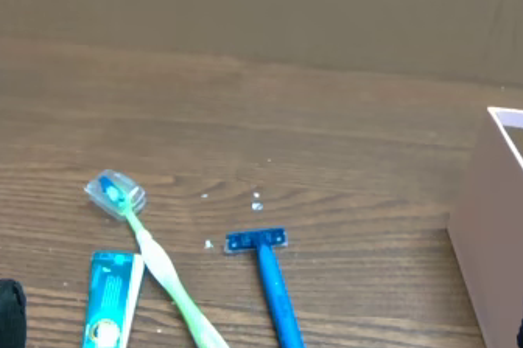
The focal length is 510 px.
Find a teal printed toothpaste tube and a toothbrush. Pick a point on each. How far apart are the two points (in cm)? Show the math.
Teal printed toothpaste tube: pixel (117, 266), depth ≈ 30.3 cm
Toothbrush: pixel (117, 196), depth ≈ 34.7 cm
Offset across the image ≈ 3.9 cm
Depth offset = 34.7 - 30.3 = 4.4 cm
Straight-line distance = √(offset across the image² + depth offset²) = √(3.9² + 4.4²) = 5.9 cm
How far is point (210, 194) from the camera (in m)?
0.39
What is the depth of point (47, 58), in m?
0.57
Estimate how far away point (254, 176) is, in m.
0.41
